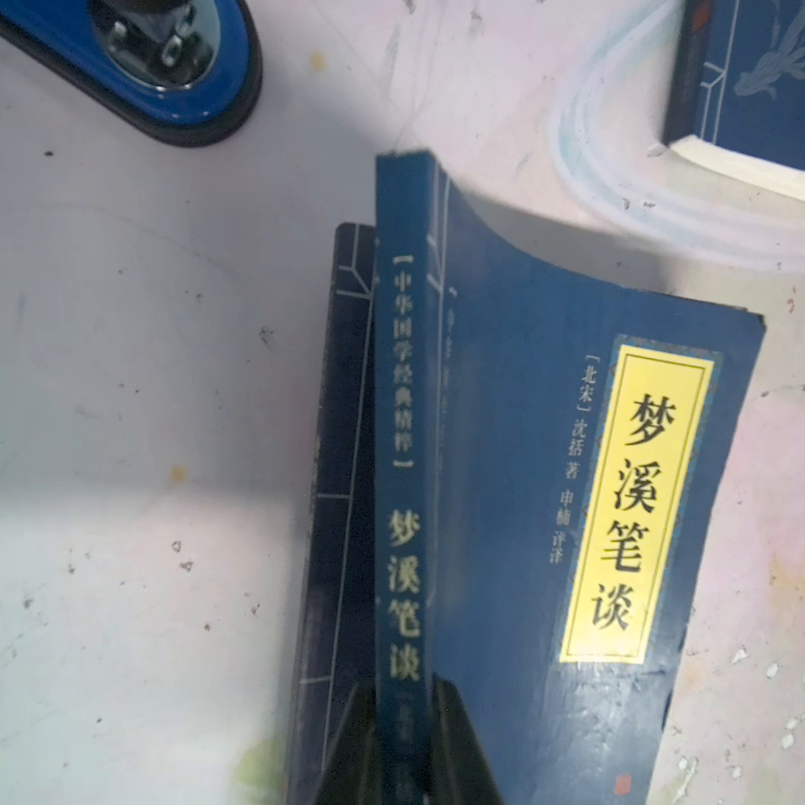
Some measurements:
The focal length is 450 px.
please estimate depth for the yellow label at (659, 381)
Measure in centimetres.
about 13.2 centimetres
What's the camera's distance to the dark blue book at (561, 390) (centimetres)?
about 12.7 centimetres
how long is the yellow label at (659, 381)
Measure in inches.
about 3.7 inches
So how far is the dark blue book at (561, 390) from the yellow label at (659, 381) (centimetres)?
about 3.1 centimetres
